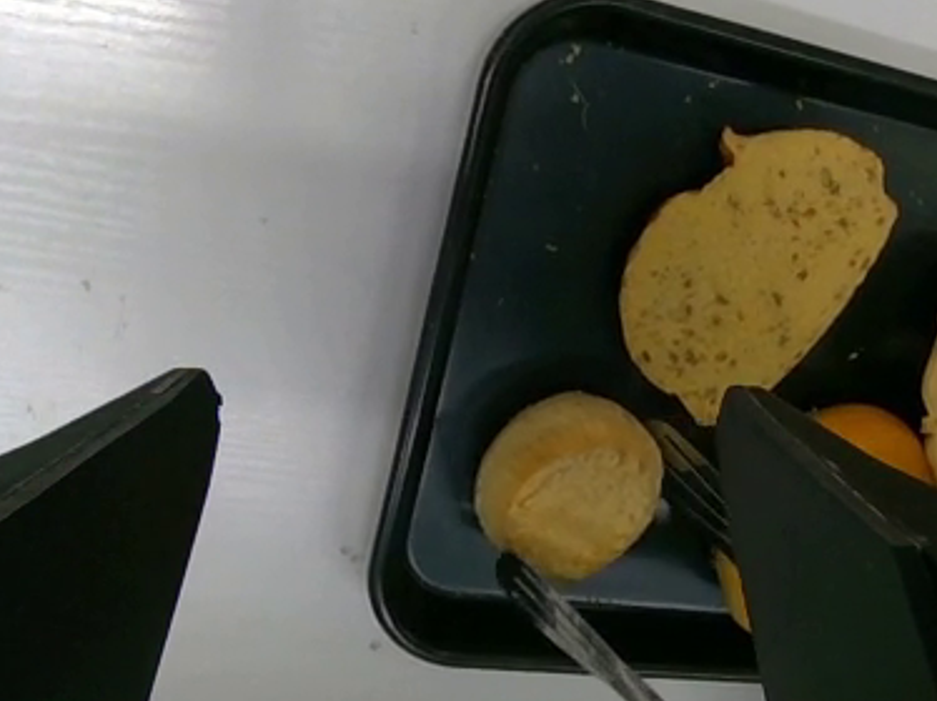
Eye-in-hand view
For a person standing opposite the camera and facing it, which side of the flat slice at [752, 286] is the small roll at [567, 484] on from their point of view, right or left?
[A] left
[B] right
-> B
Sweeping the small roll at [567, 484] away from the flat slice at [752, 286] means moving it which way in the image, right or left?
[A] left
[B] right
-> A
